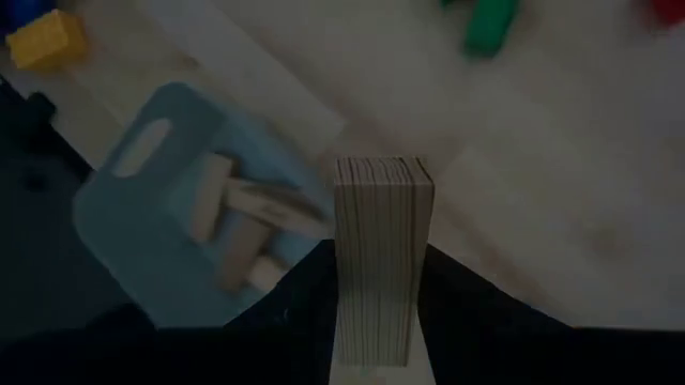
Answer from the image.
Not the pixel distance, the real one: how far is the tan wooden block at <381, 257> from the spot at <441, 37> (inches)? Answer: ~8.3 inches
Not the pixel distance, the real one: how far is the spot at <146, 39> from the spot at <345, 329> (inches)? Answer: ~12.7 inches
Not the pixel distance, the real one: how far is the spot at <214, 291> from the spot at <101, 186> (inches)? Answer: ~4.5 inches
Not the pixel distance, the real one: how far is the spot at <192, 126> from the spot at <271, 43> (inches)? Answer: ~3.6 inches
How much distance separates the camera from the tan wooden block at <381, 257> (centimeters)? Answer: 9.0 centimeters, roughly.
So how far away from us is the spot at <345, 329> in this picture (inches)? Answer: The depth is 4.2 inches.
